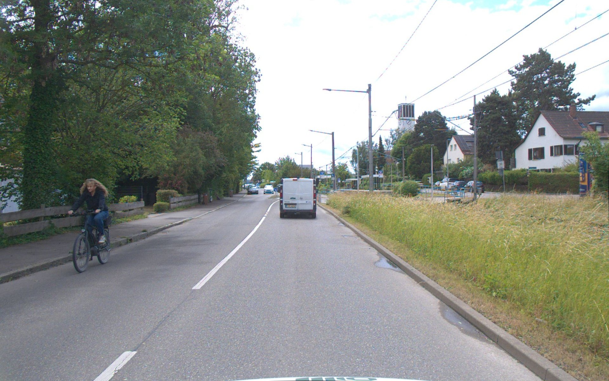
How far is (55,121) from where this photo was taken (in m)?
16.0

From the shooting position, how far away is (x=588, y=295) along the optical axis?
5.28 metres

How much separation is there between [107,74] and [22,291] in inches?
563

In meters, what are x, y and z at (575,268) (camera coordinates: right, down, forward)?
(3.23, 0.94, 6.22)

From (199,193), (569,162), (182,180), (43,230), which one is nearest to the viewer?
(43,230)

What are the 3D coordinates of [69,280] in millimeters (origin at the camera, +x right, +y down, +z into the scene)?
(-4233, 1564, 9047)

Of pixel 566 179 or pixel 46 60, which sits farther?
pixel 566 179

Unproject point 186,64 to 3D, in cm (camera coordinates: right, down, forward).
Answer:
(-378, -361, 1576)

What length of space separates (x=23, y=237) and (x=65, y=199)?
3.63 metres

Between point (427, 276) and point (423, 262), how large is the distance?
4.53 ft

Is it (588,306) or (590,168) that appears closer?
(588,306)

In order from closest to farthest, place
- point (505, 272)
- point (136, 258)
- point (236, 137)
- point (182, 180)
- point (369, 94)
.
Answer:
point (505, 272) → point (136, 258) → point (182, 180) → point (369, 94) → point (236, 137)

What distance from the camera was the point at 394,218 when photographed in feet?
52.0

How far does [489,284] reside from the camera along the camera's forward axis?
701 cm

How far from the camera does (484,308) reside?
6210 mm

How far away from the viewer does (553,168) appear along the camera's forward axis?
6567cm

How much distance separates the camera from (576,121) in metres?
66.7

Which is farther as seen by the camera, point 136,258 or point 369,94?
point 369,94

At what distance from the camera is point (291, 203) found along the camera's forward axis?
81.0ft

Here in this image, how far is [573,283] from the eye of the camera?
576 centimetres

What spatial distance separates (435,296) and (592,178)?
131ft

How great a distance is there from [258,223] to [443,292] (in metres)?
14.9

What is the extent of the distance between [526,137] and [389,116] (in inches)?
1503
